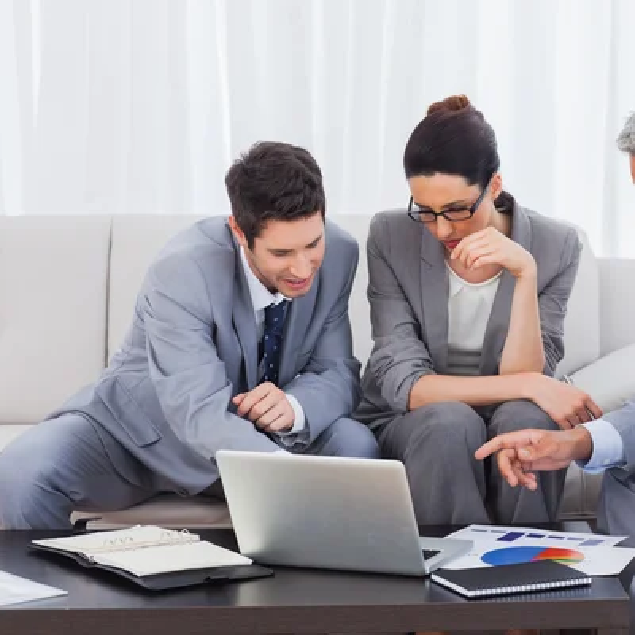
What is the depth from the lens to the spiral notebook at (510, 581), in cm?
317.2
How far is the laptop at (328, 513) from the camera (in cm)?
326.7
